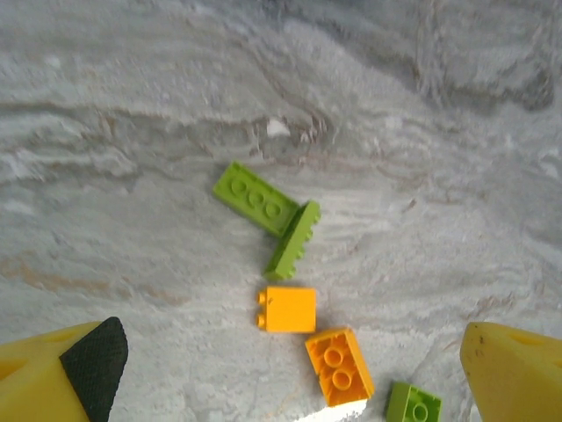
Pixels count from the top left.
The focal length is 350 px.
Operator: What's the minimum gripper opening that fits around the orange lego at (336, 358) (cm)?
Robot: around 3.4 cm
Operator: how far away is the green lego at (413, 404) from the freshly green brick at (290, 251)
[cm]
Robot: around 15.1 cm
Operator: longest dimension the freshly green brick at (290, 251)
[cm]
Robot: around 6.6 cm
Operator: Please, the length of the orange lego at (336, 358) (cm)?
Robot: around 5.0 cm
